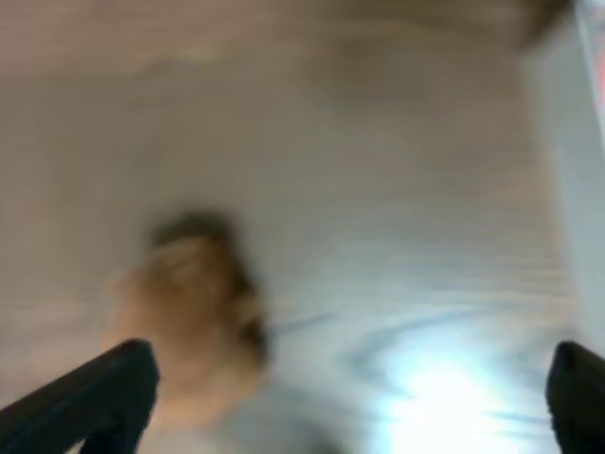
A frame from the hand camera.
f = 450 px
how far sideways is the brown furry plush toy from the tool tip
Left 88 mm.
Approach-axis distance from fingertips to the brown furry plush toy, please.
Approx. 130 mm.
